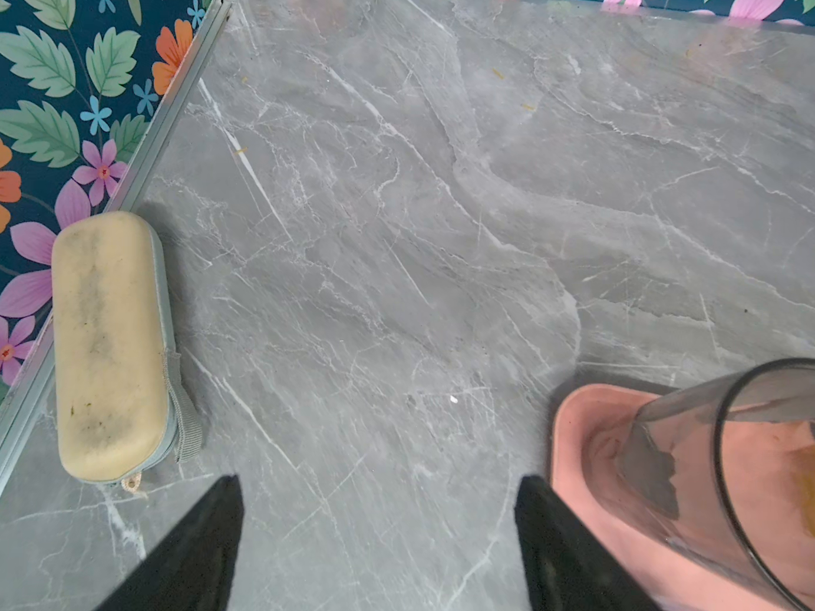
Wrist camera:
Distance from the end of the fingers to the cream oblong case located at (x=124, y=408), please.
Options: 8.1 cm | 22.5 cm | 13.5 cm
22.5 cm

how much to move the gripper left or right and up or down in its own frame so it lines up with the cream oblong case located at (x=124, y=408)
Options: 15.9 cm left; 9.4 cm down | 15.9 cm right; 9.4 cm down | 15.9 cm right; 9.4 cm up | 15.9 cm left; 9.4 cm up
15.9 cm left; 9.4 cm down

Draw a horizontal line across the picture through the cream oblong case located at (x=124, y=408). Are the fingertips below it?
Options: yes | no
yes

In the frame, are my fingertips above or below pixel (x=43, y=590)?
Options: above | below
above

